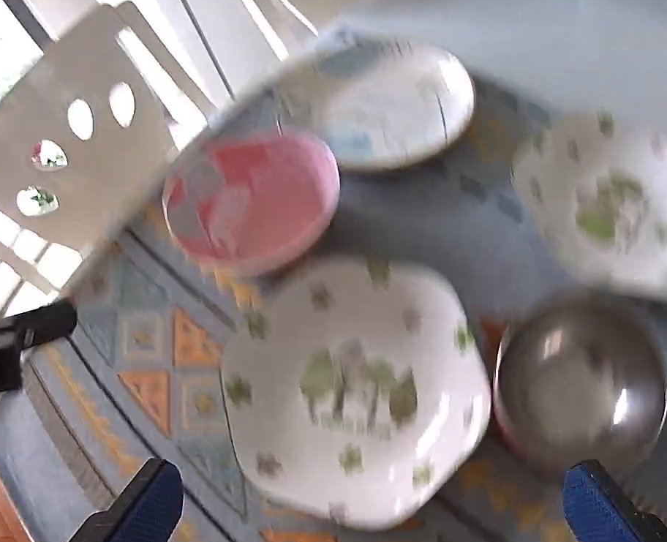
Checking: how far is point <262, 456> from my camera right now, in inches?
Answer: 12.1 inches.
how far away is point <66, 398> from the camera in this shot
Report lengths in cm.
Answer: 36.4 centimetres.
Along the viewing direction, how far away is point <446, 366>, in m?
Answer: 0.302 metres.
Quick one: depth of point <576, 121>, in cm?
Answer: 38.0 centimetres.
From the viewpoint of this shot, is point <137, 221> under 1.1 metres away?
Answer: Yes.
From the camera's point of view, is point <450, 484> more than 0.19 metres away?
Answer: Yes.
